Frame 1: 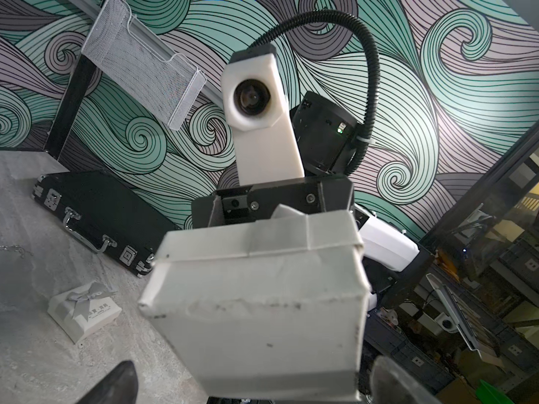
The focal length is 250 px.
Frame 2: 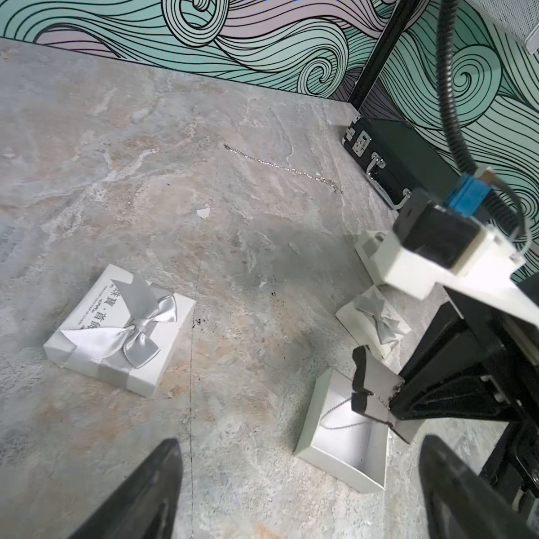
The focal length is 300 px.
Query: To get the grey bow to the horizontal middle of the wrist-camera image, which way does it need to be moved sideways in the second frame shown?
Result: left
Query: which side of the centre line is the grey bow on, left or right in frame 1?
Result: left
